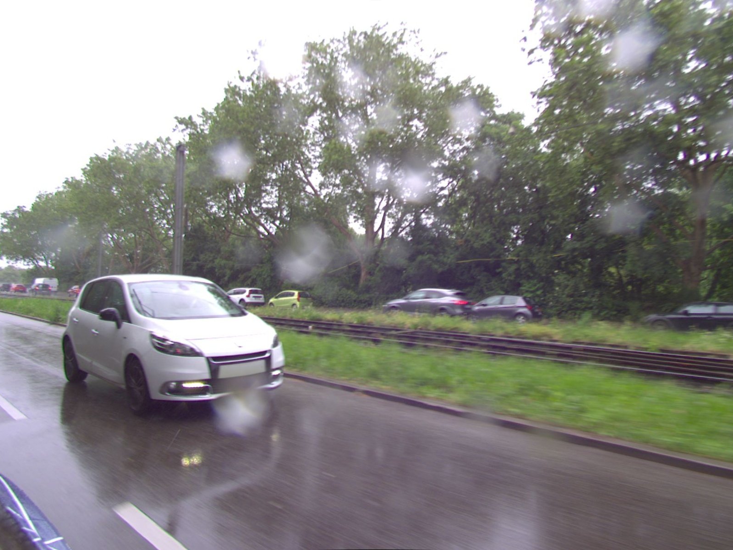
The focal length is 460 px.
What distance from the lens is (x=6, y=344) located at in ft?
37.6

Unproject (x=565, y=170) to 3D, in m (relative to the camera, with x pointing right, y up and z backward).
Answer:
(10.23, 5.20, -23.13)

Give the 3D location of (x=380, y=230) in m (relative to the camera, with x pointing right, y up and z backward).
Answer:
(1.14, 3.55, -37.32)

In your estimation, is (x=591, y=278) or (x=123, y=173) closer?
(x=591, y=278)

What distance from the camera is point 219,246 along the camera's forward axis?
4923cm

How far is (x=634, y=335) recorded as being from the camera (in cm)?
1217

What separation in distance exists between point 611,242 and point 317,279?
2386 cm

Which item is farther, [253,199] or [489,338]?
[253,199]

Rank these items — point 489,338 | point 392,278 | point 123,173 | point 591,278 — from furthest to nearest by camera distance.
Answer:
point 123,173, point 392,278, point 591,278, point 489,338

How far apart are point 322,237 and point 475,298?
22.8 metres

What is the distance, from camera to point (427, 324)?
16396 millimetres

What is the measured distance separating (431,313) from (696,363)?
9.26 metres

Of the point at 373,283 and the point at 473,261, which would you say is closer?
the point at 473,261

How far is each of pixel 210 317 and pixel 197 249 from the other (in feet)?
159

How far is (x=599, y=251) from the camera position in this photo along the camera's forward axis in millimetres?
24396

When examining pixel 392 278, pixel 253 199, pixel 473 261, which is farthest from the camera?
pixel 253 199

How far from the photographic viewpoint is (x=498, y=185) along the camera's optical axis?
31.3 metres

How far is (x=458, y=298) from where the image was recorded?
63.5 feet

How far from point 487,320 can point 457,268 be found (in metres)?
15.7

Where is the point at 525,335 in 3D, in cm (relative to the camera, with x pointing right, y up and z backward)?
(487, -179, -1386)

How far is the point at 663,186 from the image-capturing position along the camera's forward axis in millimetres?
26794

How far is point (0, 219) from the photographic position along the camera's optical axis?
262 feet

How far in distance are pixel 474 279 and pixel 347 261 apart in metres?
12.7
